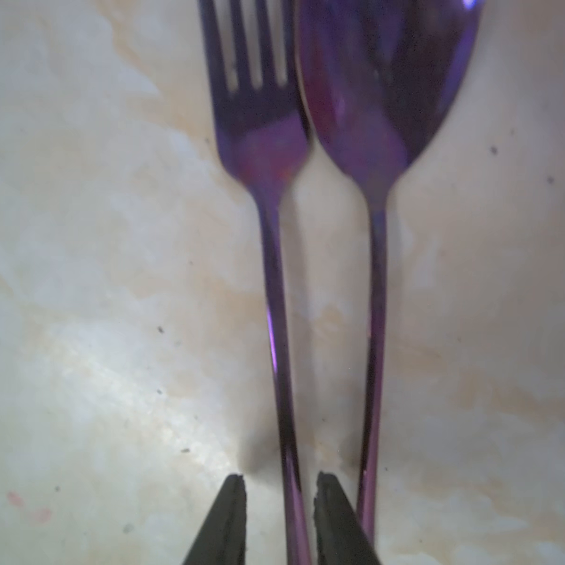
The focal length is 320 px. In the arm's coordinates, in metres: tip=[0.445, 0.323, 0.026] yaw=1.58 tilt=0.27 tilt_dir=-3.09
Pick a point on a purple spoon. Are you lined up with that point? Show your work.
Purple spoon: at (378, 97)
Spot straight below the gripper: (303, 462)
Gap right in the picture ≈ 0.017 m
Gap up in the picture ≈ 0.096 m
Picture right, in the arm's axes = (cos(yaw), sin(yaw)) = (cos(1.58), sin(1.58)) = (-0.009, 1.000)
Picture up, in the arm's axes = (-sin(yaw), cos(yaw)) = (-1.000, -0.009)
Move = gap right × picture right + gap up × picture up = 0.017 × (-0.009, 1.000) + 0.096 × (-1.000, -0.009) = (-0.096, 0.016) m
Target = tip + move = (0.445, 0.323) + (-0.096, 0.016) = (0.349, 0.339) m
Distance to move = √((-0.096)² + 0.016²) = 0.097 m
Lined up (within 0.02 m)? 0.097 ≥ 0.02, so no
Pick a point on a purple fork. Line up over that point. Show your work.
Purple fork: at (269, 293)
Spot straight below the gripper: (303, 462)
Gap right in the picture ≈ -0.011 m
Gap up in the picture ≈ 0.049 m
Picture right, in the arm's axes = (cos(yaw), sin(yaw)) = (cos(1.58), sin(1.58)) = (-0.009, 1.000)
Picture up, in the arm's axes = (-sin(yaw), cos(yaw)) = (-1.000, -0.009)
Move = gap right × picture right + gap up × picture up = -0.011 × (-0.009, 1.000) + 0.049 × (-1.000, -0.009) = (-0.049, -0.011) m
Target = tip + move = (0.445, 0.323) + (-0.049, -0.011) = (0.396, 0.312) m
Distance to move = √((-0.049)² + (-0.011)²) = 0.050 m
Already lined up (within 0.02 m)? 0.050 ≥ 0.02, so no
